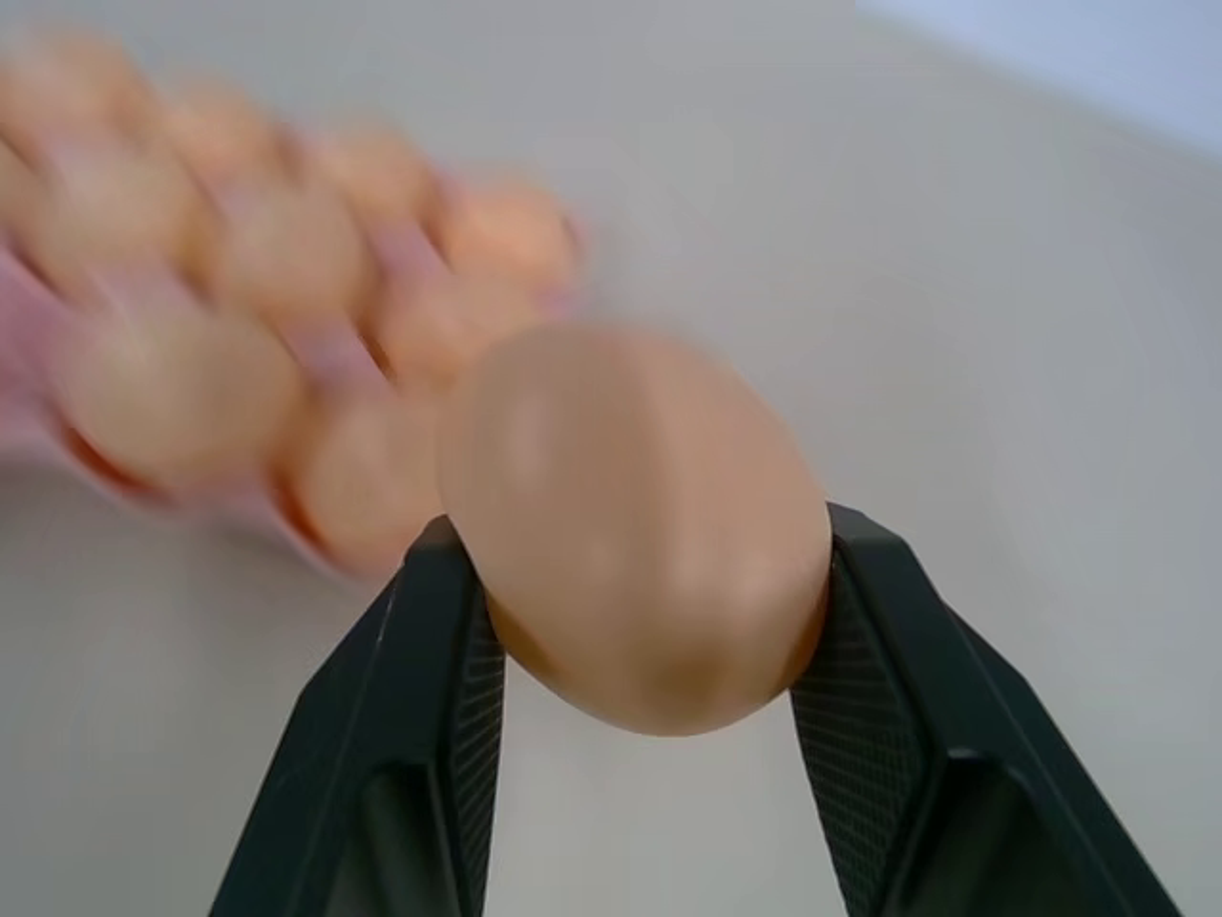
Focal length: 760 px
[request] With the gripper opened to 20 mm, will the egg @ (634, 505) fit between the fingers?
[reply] no
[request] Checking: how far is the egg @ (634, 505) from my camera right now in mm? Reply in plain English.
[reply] I'd estimate 71 mm.
